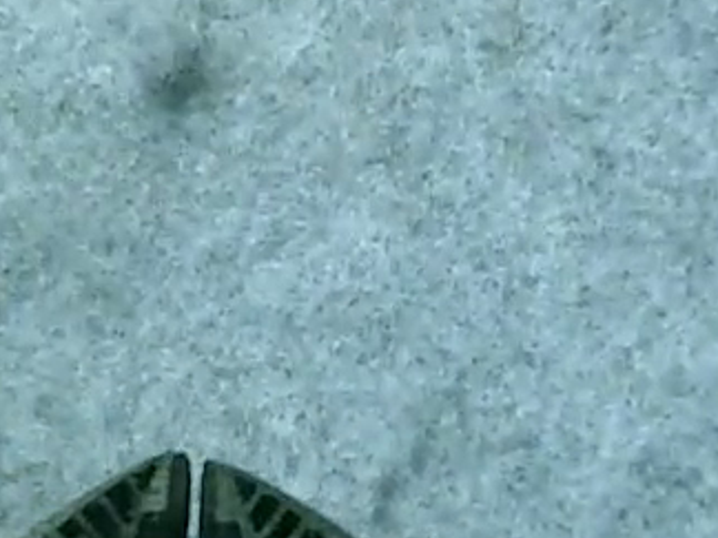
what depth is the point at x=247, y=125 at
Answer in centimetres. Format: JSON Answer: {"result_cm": 18.0}
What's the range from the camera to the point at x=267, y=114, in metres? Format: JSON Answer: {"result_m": 0.181}
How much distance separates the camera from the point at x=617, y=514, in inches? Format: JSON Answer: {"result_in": 6.2}
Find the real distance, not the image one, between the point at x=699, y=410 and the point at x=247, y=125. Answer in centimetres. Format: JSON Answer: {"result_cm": 9.0}
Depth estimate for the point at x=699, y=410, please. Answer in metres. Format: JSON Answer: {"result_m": 0.165}
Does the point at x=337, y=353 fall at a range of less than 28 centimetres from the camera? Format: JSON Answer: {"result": true}
